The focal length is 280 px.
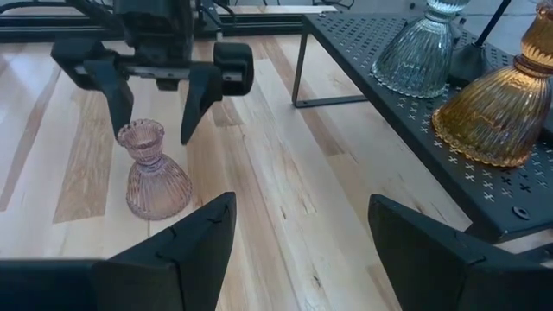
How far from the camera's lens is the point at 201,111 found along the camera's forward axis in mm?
284

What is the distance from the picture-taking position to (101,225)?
28.0cm

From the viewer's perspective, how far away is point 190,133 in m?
0.279

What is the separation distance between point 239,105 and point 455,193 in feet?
1.071

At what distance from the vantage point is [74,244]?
10.39 inches

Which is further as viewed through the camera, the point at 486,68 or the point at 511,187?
the point at 486,68

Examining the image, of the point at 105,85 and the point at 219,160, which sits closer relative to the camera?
the point at 105,85

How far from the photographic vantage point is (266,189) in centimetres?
33.3

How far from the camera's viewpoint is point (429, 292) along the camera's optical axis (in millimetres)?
72

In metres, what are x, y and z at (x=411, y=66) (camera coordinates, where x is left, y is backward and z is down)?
(-0.116, -0.242, -0.079)

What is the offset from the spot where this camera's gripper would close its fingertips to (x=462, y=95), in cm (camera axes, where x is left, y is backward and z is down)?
(-12.5, -9.5, -6.4)

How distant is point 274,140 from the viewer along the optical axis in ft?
1.290

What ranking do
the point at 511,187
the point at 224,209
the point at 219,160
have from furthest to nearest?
1. the point at 219,160
2. the point at 511,187
3. the point at 224,209

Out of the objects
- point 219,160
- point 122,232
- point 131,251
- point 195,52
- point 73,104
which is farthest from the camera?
point 195,52

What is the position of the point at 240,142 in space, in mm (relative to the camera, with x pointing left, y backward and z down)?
(50, -383, -19)

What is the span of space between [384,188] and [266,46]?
39.2 centimetres

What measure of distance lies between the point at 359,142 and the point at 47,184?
39.0 centimetres

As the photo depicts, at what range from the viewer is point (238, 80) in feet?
0.945

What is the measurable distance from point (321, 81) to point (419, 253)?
0.469 m

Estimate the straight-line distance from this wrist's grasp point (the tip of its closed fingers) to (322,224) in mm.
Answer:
211

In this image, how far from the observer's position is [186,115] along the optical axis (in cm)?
27.2

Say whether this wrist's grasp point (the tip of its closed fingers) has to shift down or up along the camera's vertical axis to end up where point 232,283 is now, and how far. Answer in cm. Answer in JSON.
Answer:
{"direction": "down", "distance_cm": 9.7}

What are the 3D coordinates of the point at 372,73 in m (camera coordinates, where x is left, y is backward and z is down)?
(-0.092, -0.270, -0.080)

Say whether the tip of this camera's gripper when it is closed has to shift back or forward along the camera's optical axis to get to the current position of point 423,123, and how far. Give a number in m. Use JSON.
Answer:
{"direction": "forward", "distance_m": 0.115}

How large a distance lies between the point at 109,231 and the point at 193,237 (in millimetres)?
259

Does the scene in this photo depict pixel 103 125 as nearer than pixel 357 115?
Yes

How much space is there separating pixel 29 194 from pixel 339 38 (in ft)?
1.234
